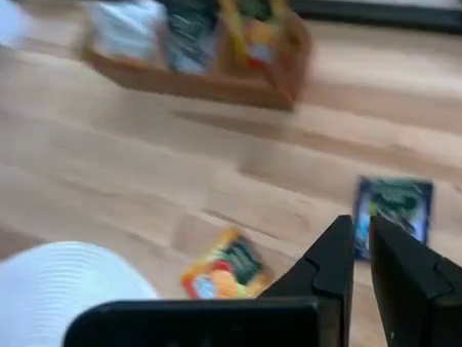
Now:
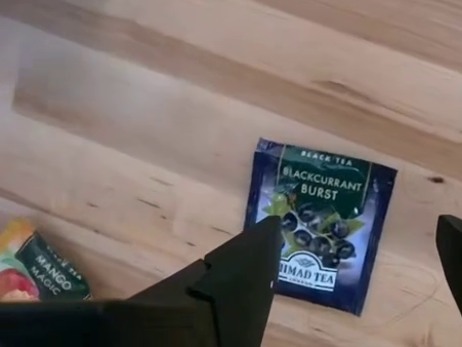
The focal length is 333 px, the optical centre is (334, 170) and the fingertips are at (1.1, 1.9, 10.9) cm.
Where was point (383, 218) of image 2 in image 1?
[429, 211]
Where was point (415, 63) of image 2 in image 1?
[437, 133]
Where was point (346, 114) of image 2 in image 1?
[404, 159]
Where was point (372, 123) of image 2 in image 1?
[418, 163]
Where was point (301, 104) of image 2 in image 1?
[380, 157]
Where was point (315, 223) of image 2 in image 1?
[393, 216]
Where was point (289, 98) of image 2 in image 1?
[374, 154]
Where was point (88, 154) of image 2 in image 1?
[270, 192]
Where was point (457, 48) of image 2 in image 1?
[457, 125]
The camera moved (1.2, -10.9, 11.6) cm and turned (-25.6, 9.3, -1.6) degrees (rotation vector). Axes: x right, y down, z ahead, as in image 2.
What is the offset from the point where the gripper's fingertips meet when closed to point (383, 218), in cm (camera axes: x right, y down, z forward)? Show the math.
In image 1: (429, 211)
Lens distortion: small
Without the rotation = (429, 211) rotated by (25.6, -9.3, 1.6) degrees = (376, 61)
Disparity in y = 61 − 218 = -157 px
Pixels from centre = 61 − 170 = -109 px
Depth = (focal length × move down − pixels from centre × move ahead) / disparity = (333 × (-10.9) − (-109) × 11.6) / (-157) = (-3629.7 − (-1264.4)) / (-157) = -2365.3 / (-157) = 15.1 cm
Right of the camera = (x − centre x) × depth / focal length = (383 − 334) × 15.1 / 333 = 2.2 cm
Down from the camera = (y − centre y) × depth / focal length = (218 − 170) × 15.1 / 333 = 2.2 cm
Offset = (right, down, depth) − fingertips = (2.2, 2.2, 15.1) − (1.1, 1.9, 10.9) = (1.1, 0.3, 4.2) cm
Would closing now pinch that exact spot? no
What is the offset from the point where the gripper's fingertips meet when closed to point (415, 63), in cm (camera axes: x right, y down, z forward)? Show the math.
In image 1: (437, 133)
Lens distortion: small
Without the rotation = (437, 133) rotated by (25.6, -9.3, 1.6) degrees = (394, -30)
Disparity in y = -30 − 63 = -93 px
Pixels from centre = -30 − 170 = -200 px
Depth = (focal length × move down − pixels from centre × move ahead) / disparity = (333 × (-10.9) − (-200) × 11.6) / (-93) = (-3629.7 − (-2320)) / (-93) = -1309.7 / (-93) = 14.1 cm
Right of the camera = (x − centre x) × depth / focal length = (415 − 334) × 14.1 / 333 = 3.4 cm
Down from the camera = (y − centre y) × depth / focal length = (63 − 170) × 14.1 / 333 = -4.5 cm
Offset = (right, down, depth) − fingertips = (3.4, -4.5, 14.1) − (1.1, 1.9, 10.9) = (2.3, -6.4, 3.2) cm
Would closing now pinch that exact spot? no
